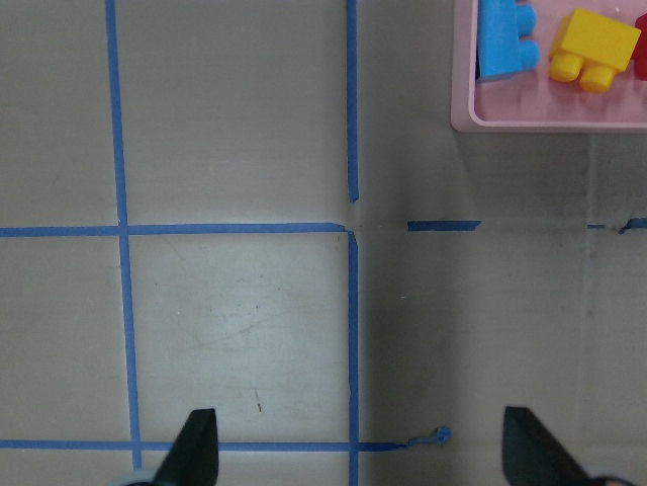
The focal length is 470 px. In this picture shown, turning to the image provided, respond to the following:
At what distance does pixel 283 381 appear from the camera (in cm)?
50.4

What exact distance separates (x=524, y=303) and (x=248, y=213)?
30.1cm

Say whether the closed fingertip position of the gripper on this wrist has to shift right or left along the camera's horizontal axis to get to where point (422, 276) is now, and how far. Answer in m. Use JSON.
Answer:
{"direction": "right", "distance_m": 0.087}

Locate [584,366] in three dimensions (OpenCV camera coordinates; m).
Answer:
(0.271, 0.127, 0.491)

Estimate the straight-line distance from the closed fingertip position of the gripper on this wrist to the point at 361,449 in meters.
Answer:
0.39

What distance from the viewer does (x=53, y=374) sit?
1.673ft

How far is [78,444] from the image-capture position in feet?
1.70

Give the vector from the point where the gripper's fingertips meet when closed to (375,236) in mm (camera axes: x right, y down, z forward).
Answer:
(38, -66, 323)

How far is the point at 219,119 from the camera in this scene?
1.560ft

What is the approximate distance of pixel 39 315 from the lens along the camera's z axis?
19.80 inches

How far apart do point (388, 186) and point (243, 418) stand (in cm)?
29.4

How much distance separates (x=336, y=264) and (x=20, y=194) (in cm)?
33.9

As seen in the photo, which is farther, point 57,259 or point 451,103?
point 57,259

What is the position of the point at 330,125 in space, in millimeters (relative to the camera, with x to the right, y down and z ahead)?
(4, -121, 472)

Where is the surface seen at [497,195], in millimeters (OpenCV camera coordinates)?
(174, -50, 475)

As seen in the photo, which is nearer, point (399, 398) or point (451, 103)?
point (451, 103)

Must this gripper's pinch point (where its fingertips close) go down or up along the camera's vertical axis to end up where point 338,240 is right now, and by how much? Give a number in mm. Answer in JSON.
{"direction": "up", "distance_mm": 62}

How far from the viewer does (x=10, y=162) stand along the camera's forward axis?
1.599ft

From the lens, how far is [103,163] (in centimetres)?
48.4

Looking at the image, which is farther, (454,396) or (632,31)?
(454,396)

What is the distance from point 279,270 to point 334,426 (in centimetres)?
18.0

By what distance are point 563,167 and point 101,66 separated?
477 millimetres

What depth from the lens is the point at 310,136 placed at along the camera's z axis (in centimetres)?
47.4

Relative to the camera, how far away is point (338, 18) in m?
0.46

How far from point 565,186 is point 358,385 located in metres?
0.29
